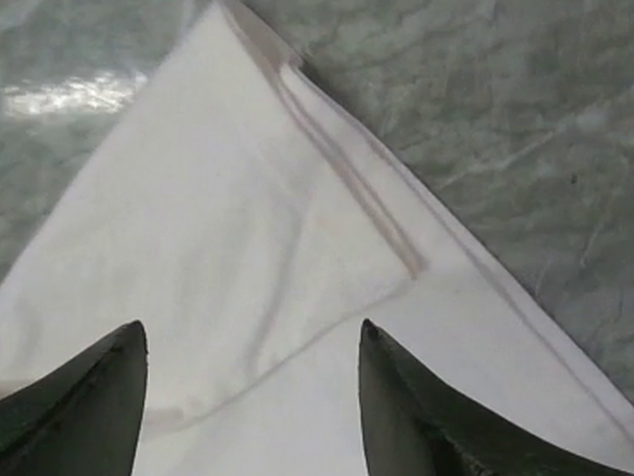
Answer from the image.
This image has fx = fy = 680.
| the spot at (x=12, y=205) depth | 25.8 centimetres |
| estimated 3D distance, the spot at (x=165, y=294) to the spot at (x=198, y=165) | 5.2 centimetres |
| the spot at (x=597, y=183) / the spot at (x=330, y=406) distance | 11.7 centimetres |
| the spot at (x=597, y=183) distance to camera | 21.4 centimetres |
